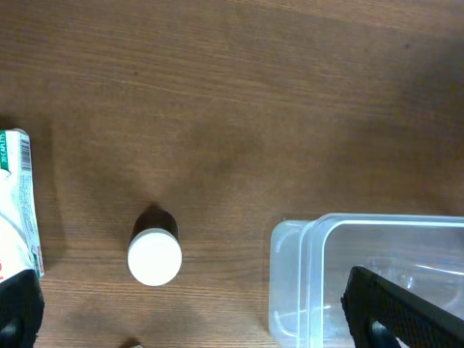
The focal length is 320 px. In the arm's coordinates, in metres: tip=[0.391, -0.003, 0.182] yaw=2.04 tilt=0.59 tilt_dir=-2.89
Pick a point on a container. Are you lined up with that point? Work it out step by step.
Container: at (434, 254)
Going straight down, the gripper lands at: (173, 252)
Offset right in the image ≈ 0.282 m
Offset up in the image ≈ -0.019 m
Image right, in the arm's axes = (cos(yaw), sin(yaw)) = (cos(2.04), sin(2.04)) = (-0.452, 0.892)
Image up, in the arm's axes = (-sin(yaw), cos(yaw)) = (-0.892, -0.452)
Move = offset right × image right + offset up × image up = 0.282 × (-0.452, 0.892) + (-0.019) × (-0.892, -0.452) = (-0.111, 0.260) m
Target = tip + move = (0.391, -0.003) + (-0.111, 0.260) = (0.280, 0.257) m
Distance to move = √((-0.111)² + 0.260²) = 0.283 m
Lined up (within 0.02 m)? 0.283 ≥ 0.02, so no
